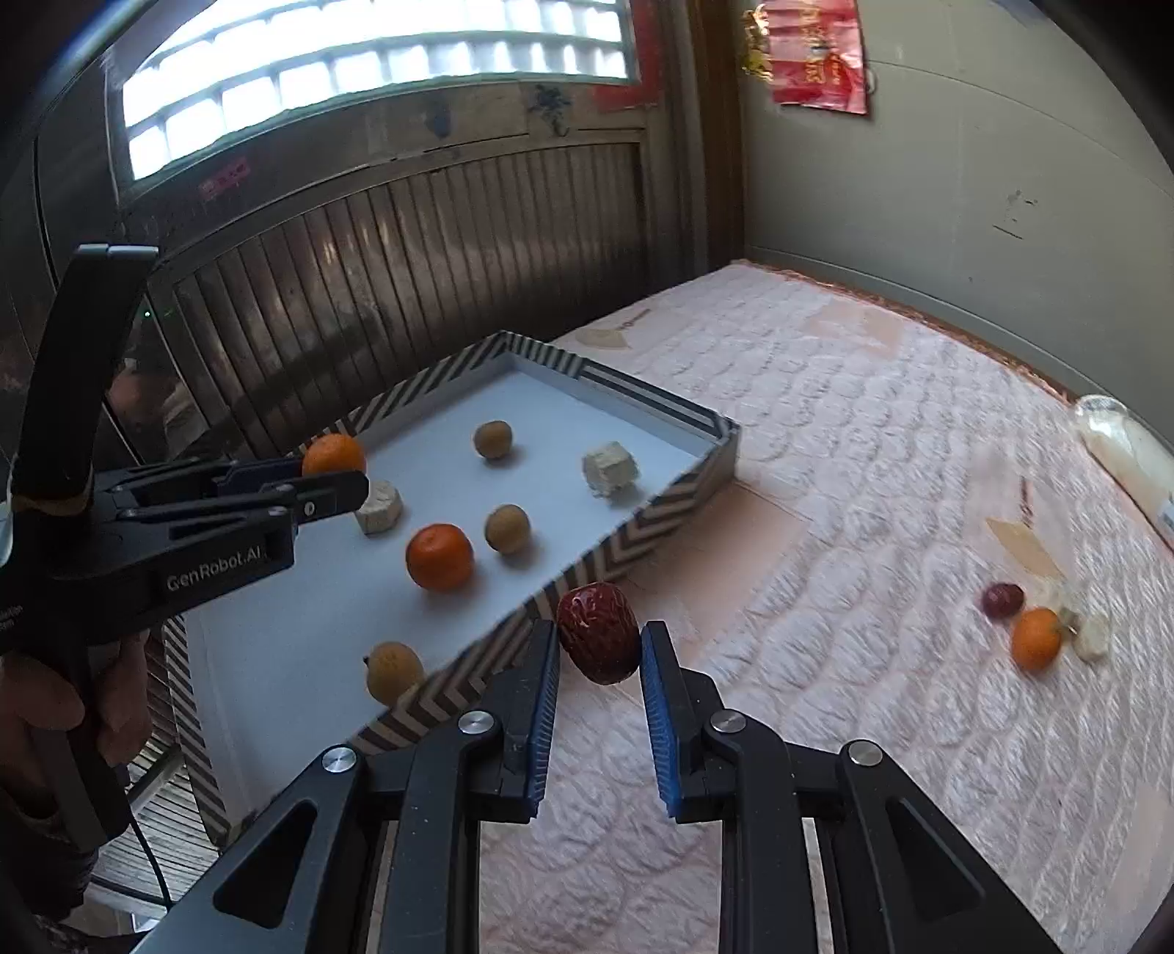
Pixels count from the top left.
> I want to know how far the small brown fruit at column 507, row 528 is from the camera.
21.7 centimeters
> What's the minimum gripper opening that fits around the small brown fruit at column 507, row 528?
2.3 centimeters
